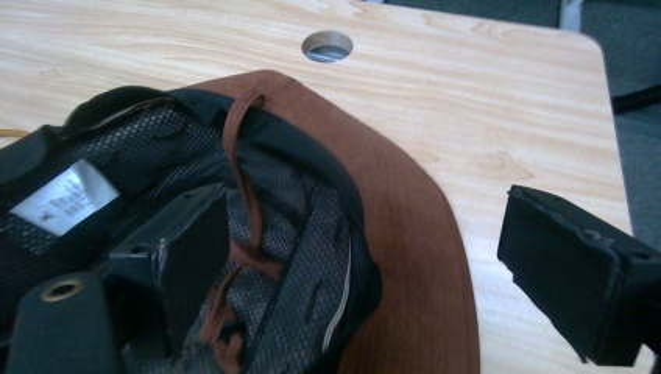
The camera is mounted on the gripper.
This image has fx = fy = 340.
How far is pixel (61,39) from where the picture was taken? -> Approximately 34.9 cm.
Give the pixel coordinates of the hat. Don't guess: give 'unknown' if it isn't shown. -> (413,234)
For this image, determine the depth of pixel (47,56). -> It's 33.6 cm away.
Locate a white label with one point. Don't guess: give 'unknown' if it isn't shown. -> (67,194)
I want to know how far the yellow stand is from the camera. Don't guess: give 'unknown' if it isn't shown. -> unknown
